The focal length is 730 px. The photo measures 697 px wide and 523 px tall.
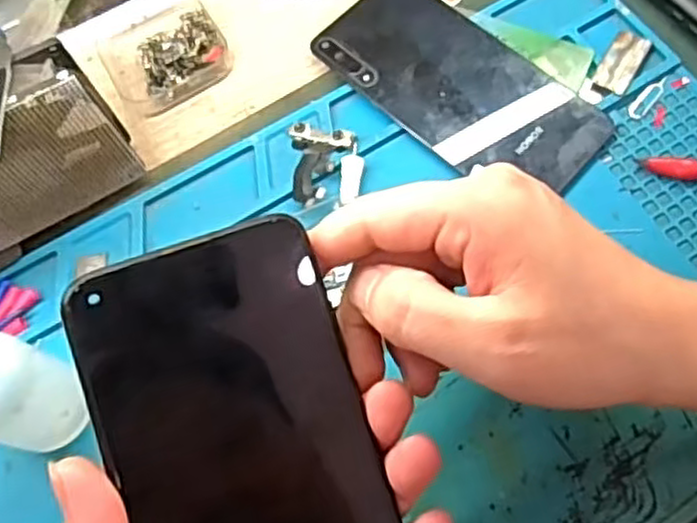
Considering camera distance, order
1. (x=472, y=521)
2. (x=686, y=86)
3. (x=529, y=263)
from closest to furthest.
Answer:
(x=529, y=263)
(x=472, y=521)
(x=686, y=86)

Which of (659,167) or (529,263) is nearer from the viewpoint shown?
(529,263)

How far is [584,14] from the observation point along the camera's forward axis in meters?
0.37

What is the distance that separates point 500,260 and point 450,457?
11.7 cm

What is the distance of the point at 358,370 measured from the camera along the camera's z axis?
10.19 inches

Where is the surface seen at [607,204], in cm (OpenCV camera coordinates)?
(12.3, -2.7, 33.7)

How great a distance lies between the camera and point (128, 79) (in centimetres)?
41.4

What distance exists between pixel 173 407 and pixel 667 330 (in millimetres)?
308

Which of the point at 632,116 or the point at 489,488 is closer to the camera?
the point at 489,488

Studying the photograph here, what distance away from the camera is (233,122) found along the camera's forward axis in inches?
15.49

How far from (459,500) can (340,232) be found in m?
0.13

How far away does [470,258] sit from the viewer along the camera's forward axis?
9.13 inches

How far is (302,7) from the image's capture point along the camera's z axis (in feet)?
1.32

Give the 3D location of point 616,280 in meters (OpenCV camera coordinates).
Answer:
(0.085, 0.005, 0.227)

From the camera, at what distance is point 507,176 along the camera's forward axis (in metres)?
0.23

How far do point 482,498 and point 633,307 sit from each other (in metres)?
0.12

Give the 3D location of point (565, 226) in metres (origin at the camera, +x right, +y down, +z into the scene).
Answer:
(0.069, -0.012, 0.228)

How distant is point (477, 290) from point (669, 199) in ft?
0.50

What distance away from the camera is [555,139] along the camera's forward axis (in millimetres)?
349

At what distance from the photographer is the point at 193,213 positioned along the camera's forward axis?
374 mm

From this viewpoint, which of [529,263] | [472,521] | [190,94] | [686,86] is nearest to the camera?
[529,263]

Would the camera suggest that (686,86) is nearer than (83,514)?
No

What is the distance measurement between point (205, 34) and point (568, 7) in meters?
0.20
